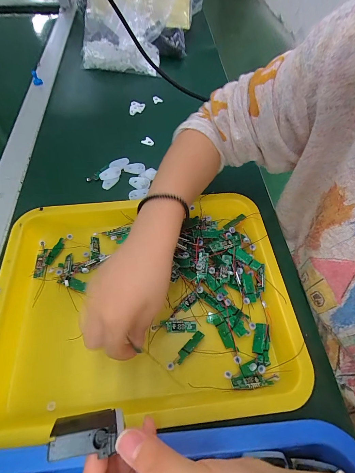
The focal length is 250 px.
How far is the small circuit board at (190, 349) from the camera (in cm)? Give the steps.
Edge pixels: (202, 333), (175, 362)
Real size ≈ 4.4 cm
Apparent size = sqrt((202 - 175)^2 + (362 - 333)^2) = 40 px
Distance = focal length * real size / apparent size = 250 * 4.4 / 40 = 27.5 cm
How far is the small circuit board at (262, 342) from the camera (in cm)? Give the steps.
Edge pixels: (260, 323), (260, 365)
Real size ≈ 4.6 cm
Apparent size = 365 - 323 = 42 px
Distance = focal length * real size / apparent size = 250 * 4.6 / 42 = 27.4 cm
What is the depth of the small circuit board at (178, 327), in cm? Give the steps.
Edge pixels: (161, 325), (196, 325)
Real size ≈ 4.1 cm
Apparent size = 196 - 161 = 35 px
Distance = focal length * real size / apparent size = 250 * 4.1 / 35 = 29.3 cm
